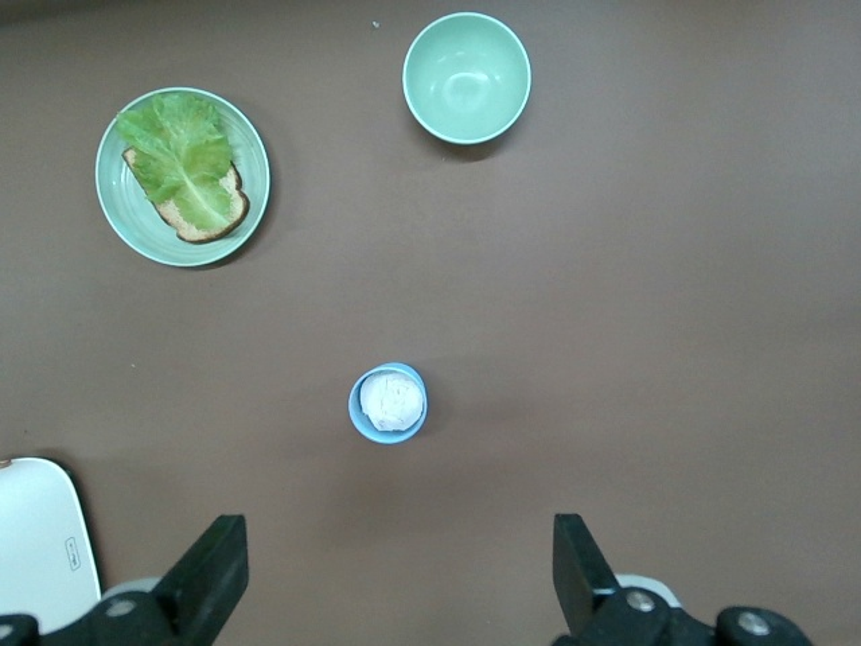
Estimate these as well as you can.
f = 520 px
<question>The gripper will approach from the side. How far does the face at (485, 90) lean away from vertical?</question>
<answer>77°</answer>
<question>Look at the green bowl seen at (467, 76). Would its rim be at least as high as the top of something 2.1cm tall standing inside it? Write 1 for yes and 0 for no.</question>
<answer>1</answer>
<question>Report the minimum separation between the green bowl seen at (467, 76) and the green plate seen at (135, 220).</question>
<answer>16.9cm</answer>
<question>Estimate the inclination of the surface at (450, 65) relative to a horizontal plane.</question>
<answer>19°</answer>
